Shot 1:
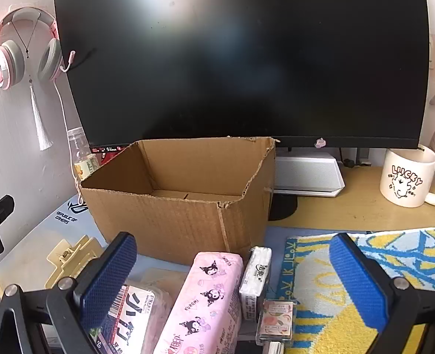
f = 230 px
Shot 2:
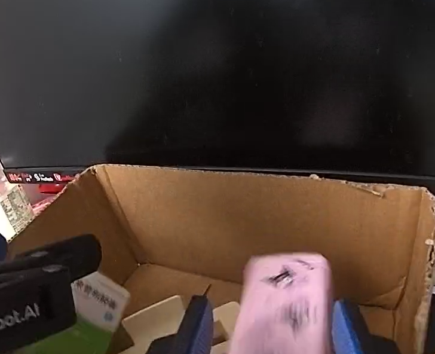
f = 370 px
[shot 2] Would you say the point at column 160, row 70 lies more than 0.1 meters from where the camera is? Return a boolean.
true
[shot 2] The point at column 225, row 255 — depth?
around 0.263 meters
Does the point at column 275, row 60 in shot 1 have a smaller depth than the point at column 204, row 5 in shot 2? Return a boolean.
false
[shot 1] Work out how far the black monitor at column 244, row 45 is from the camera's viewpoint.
around 0.254 meters
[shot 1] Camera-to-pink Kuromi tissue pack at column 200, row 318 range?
around 0.134 meters
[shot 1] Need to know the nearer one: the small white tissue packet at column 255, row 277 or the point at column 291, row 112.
the small white tissue packet at column 255, row 277
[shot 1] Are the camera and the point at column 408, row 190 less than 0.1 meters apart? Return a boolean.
false
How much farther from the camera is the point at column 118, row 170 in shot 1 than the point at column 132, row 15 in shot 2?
0.148 meters
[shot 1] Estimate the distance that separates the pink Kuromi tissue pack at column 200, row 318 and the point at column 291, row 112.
around 0.267 meters
